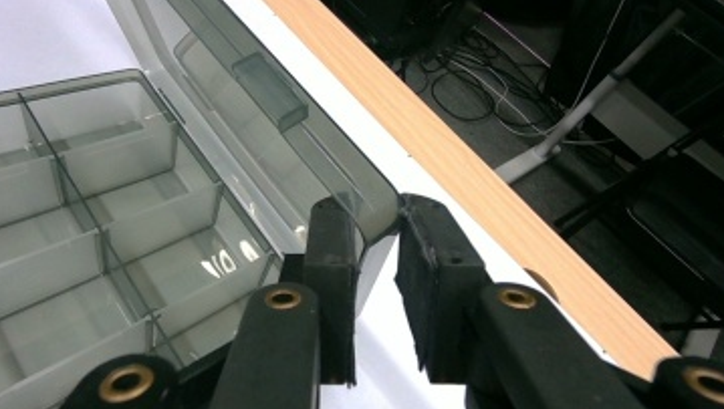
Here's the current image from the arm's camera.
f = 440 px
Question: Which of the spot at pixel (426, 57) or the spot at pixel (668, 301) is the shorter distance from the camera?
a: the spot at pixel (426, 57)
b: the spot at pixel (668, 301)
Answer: b

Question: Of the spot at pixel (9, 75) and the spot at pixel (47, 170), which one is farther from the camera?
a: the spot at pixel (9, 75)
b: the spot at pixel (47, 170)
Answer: a

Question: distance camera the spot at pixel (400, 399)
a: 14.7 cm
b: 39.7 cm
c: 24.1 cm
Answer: c

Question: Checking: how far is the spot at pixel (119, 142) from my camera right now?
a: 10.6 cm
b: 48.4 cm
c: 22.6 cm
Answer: c

